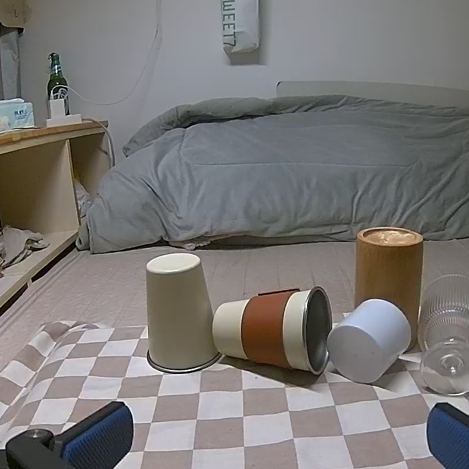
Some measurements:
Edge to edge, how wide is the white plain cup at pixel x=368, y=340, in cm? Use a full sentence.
The width across the white plain cup at pixel x=368, y=340 works out to 8.3cm.
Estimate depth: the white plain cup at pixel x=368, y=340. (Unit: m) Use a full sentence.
The depth of the white plain cup at pixel x=368, y=340 is 0.387m.
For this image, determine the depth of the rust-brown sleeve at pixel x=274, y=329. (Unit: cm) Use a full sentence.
The camera sees the rust-brown sleeve at pixel x=274, y=329 at a depth of 40.5cm.
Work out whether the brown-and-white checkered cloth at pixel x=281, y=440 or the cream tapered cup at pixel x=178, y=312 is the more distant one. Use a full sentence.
Between the cream tapered cup at pixel x=178, y=312 and the brown-and-white checkered cloth at pixel x=281, y=440, the one that lies farther from the camera is the cream tapered cup.
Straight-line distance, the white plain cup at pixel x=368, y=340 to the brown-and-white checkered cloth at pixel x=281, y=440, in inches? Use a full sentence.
Measured in 3D, the distance from the white plain cup at pixel x=368, y=340 to the brown-and-white checkered cloth at pixel x=281, y=440 is 4.6in.
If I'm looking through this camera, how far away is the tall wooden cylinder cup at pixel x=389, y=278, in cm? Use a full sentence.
The camera sees the tall wooden cylinder cup at pixel x=389, y=278 at a depth of 42.3cm.
